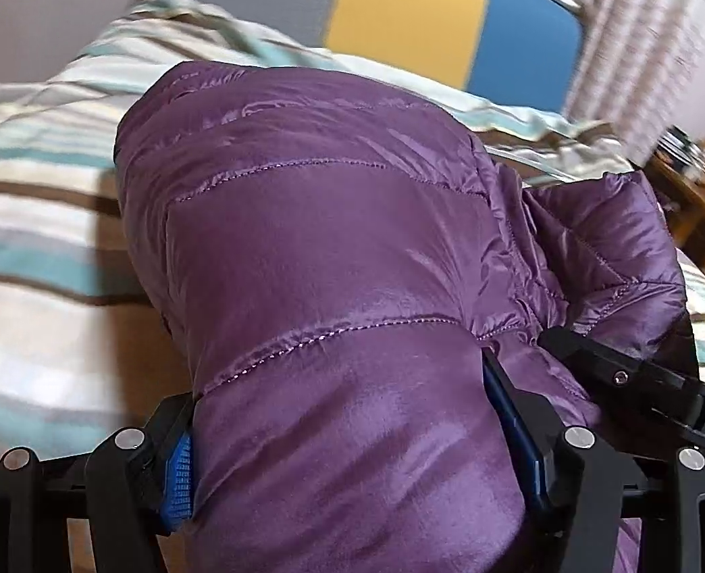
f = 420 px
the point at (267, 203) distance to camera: 0.13 m
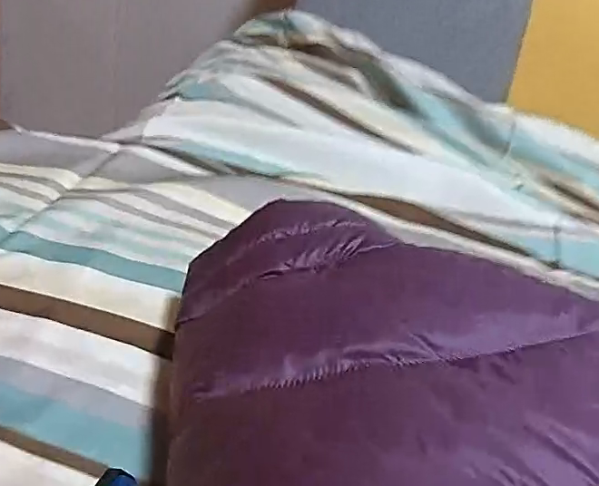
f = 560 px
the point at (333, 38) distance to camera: 0.84 m
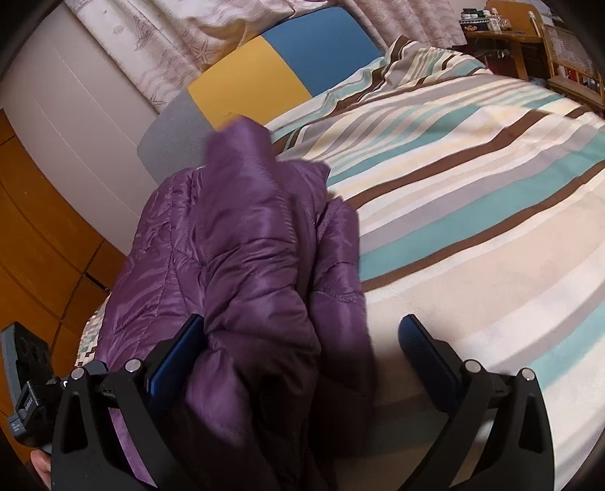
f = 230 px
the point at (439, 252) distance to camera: 0.13 m
